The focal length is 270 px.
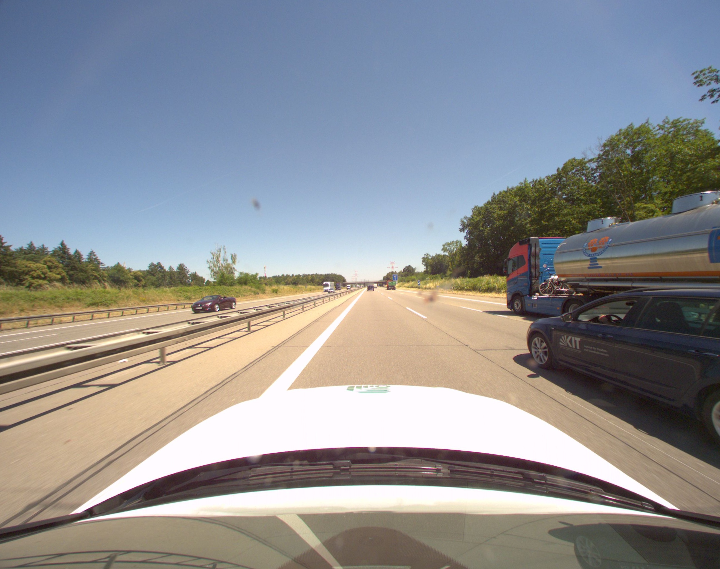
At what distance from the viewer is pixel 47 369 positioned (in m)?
3.31

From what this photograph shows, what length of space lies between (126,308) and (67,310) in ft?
12.1

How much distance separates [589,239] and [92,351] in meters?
13.0

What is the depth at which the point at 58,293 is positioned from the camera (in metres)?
23.6

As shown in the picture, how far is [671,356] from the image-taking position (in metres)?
2.74

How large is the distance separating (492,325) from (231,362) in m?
8.47

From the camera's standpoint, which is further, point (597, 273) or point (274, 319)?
point (274, 319)

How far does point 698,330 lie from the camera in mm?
2917

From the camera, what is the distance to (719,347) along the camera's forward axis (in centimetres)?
239

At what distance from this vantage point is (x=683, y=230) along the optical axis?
647 centimetres

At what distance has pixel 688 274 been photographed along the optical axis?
6465 millimetres

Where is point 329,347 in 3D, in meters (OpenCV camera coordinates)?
(-0.90, 1.59, 6.76)

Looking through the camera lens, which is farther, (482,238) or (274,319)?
(482,238)

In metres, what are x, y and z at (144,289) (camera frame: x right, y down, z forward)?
(-29.14, 0.87, 35.67)

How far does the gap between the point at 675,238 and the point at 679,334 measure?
547 centimetres

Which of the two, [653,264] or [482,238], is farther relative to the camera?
[482,238]

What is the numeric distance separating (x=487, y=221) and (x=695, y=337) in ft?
187

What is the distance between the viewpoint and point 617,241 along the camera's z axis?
816 cm

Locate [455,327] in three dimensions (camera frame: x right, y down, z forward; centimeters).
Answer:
(320, 156, 958)

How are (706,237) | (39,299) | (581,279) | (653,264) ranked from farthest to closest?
1. (39,299)
2. (581,279)
3. (653,264)
4. (706,237)

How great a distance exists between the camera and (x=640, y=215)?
332 inches

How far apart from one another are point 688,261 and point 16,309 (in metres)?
35.1

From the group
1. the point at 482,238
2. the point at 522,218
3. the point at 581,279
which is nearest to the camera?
the point at 581,279
